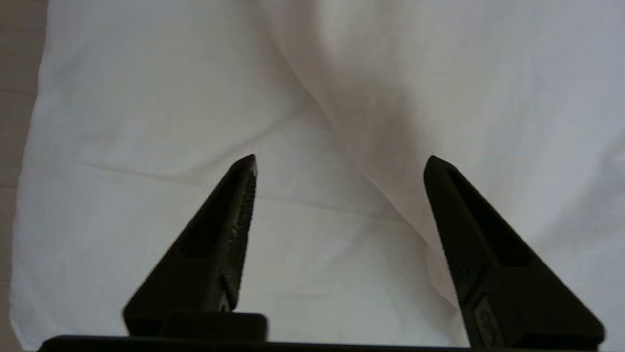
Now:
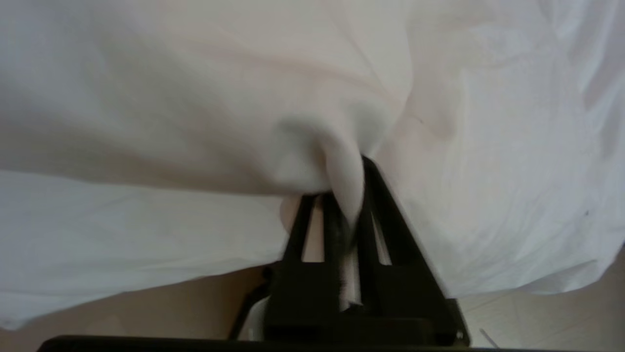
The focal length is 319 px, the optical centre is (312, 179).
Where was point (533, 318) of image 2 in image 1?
out of view
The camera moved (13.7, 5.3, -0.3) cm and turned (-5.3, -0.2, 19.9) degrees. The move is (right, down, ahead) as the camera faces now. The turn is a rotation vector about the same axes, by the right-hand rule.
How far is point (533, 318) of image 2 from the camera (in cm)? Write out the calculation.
Same point in image 1: out of view, so can't triangulate
Estimated depth ~ 108.3 cm
